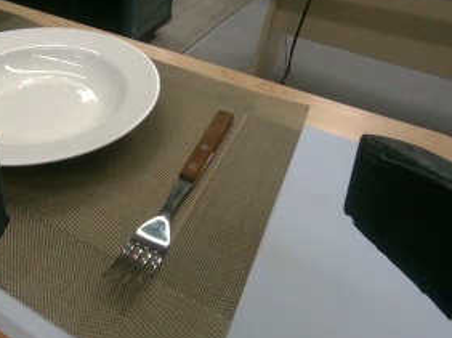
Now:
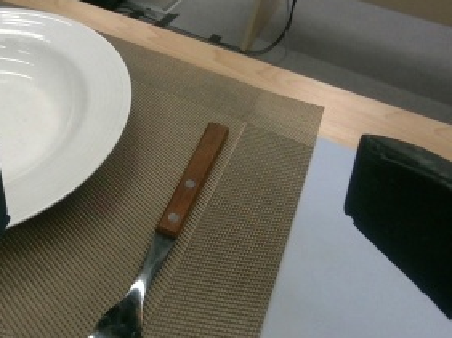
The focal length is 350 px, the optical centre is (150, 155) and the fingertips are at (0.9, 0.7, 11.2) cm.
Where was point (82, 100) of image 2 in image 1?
[122, 89]
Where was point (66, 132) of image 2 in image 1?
[106, 112]
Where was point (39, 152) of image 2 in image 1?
[84, 125]
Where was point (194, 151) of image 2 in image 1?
[207, 128]
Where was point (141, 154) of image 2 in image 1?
[166, 131]
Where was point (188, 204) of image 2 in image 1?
[203, 159]
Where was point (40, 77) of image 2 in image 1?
[90, 77]
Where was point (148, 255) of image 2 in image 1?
[173, 191]
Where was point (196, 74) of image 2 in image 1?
[207, 82]
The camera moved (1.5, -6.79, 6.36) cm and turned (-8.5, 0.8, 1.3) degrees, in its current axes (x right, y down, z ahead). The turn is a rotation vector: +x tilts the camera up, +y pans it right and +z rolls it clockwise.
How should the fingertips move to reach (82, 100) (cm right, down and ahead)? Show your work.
Match in image 1: (122, 89)
Lens distortion: small
With the camera's turn undone = (122, 89) rotated by (8.5, -0.8, -1.3) degrees = (114, 34)
Disparity in y = 34 - 100 = -66 px
Pixels from centre = 34 - 155 = -121 px
Depth = (focal length · move down - pixels from centre · move ahead) / disparity = (350 · (-6.79) - (-121) · 6.36) / (-66) = (-2376.5 - (-769.56)) / (-66) = -1606.94 / (-66) = 24.3 cm
Right of the camera = (x - centre x) · depth / focal length = (82 - 150) · 24.3 / 350 = -4.7 cm
Down from the camera = (y - centre y) · depth / focal length = (100 - 155) · 24.3 / 350 = -3.8 cm
Offset = (right, down, depth) - fingertips = (-4.7, -3.8, 24.3) - (0.9, 0.7, 11.2) = (-5.6, -4.5, 13.1) cm
If I closed now, would that point be between the fingertips? no
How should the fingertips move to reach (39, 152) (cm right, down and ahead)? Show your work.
Match in image 1: (84, 125)
Lens distortion: small
With the camera's turn undone = (84, 125) rotated by (8.5, -0.8, -1.3) degrees = (76, 73)
Disparity in y = 73 - 152 = -79 px
Pixels from centre = 73 - 155 = -82 px
Depth = (focal length · move down - pixels from centre · move ahead) / disparity = (350 · (-6.79) - (-82) · 6.36) / (-79) = (-2376.5 - (-521.52)) / (-79) = -1854.98 / (-79) = 23.5 cm
Right of the camera = (x - centre x) · depth / focal length = (39 - 150) · 23.5 / 350 = -7.5 cm
Down from the camera = (y - centre y) · depth / focal length = (152 - 155) · 23.5 / 350 = -0.2 cm
Offset = (right, down, depth) - fingertips = (-7.5, -0.2, 23.5) - (0.9, 0.7, 11.2) = (-8.4, -0.9, 12.3) cm
If I closed now, would that point be between the fingertips? no
